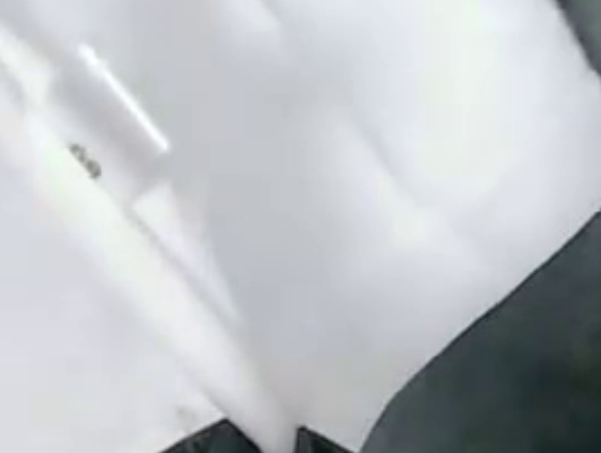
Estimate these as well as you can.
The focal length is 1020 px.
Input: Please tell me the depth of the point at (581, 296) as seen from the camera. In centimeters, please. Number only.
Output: 21.2
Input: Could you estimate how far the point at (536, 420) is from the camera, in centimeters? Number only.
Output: 21.6
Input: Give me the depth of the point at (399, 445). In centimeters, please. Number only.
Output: 20.9
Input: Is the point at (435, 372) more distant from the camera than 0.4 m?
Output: no
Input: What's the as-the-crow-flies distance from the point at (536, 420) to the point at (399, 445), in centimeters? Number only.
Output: 3.1
